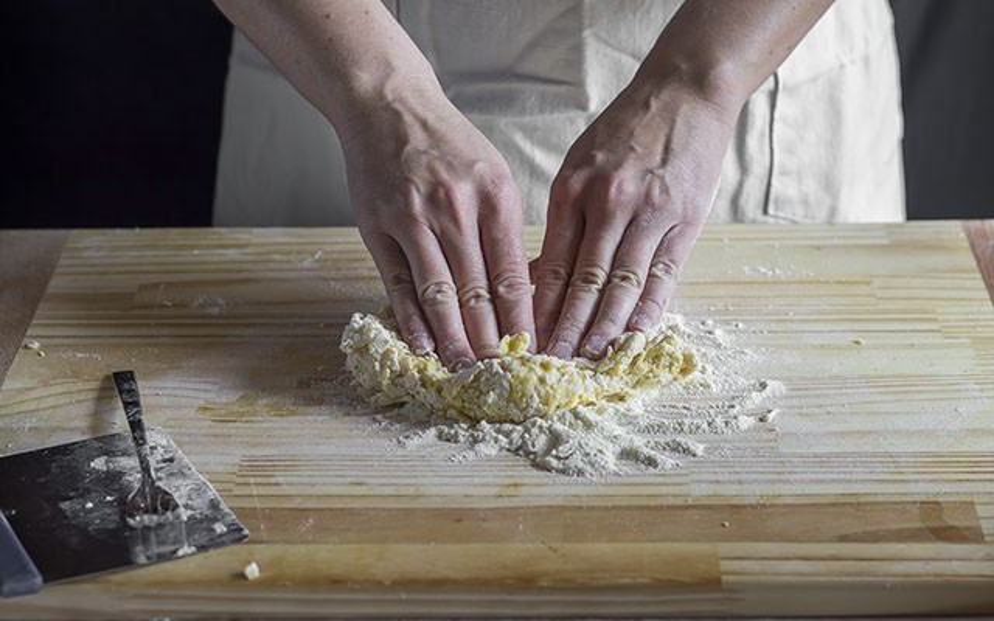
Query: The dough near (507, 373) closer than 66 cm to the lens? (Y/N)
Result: N
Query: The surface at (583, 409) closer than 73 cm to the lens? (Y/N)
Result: N
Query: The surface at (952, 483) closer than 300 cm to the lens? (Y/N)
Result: Y
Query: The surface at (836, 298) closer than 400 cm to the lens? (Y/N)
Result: Y
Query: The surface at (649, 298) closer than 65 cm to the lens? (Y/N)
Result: N
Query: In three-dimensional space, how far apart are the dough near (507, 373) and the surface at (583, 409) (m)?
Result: 0.056
